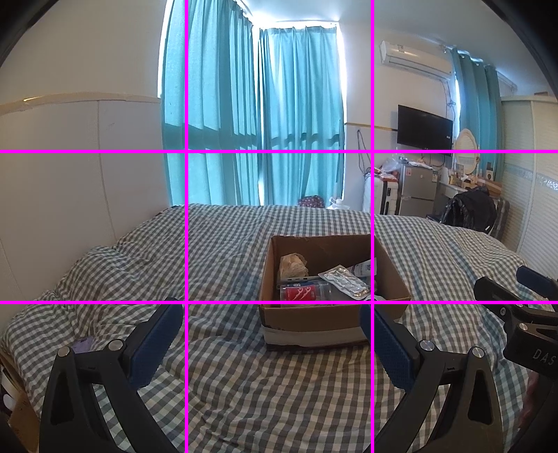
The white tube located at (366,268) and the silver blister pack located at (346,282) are 5 cm apart.
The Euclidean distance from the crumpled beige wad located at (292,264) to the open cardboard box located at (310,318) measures 15 cm.
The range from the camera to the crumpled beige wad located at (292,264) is 41 cm.
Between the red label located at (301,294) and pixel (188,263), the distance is 31 cm.
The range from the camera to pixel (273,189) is 245 cm.
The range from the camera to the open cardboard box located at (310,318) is 26 cm.
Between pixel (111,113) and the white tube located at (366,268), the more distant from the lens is pixel (111,113).
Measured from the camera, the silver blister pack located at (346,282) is 35 cm away.
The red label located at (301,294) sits 34 cm from the camera.
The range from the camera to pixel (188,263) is 51 cm.
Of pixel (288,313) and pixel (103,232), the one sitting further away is pixel (103,232).
